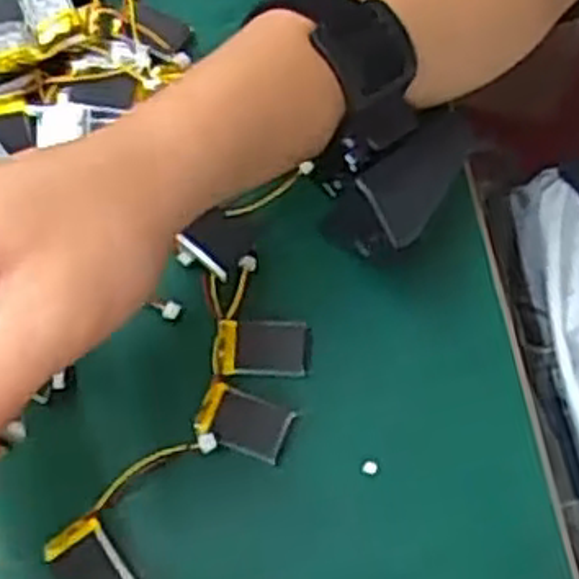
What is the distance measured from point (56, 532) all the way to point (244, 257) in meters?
0.12

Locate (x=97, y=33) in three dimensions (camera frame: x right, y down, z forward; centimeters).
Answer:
(-8.0, -10.7, 42.3)

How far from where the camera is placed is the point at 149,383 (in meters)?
0.39

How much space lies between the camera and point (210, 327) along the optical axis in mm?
399

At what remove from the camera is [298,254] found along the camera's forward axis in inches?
15.86

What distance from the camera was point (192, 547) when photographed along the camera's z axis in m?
0.37

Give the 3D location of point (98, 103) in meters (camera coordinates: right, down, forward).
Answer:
(-0.077, -0.075, 0.411)

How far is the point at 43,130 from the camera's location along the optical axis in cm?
40.6

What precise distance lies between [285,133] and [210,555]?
0.485ft

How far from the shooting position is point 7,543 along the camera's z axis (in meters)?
0.36

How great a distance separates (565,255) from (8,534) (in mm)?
283

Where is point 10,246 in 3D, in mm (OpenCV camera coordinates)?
(-74, -12, 277)

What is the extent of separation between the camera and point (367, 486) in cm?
38.1

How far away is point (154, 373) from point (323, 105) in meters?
0.12

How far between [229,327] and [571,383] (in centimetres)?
17.5

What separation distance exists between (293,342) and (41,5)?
17.6 cm

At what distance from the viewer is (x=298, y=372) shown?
0.39m

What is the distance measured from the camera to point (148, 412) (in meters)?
0.38
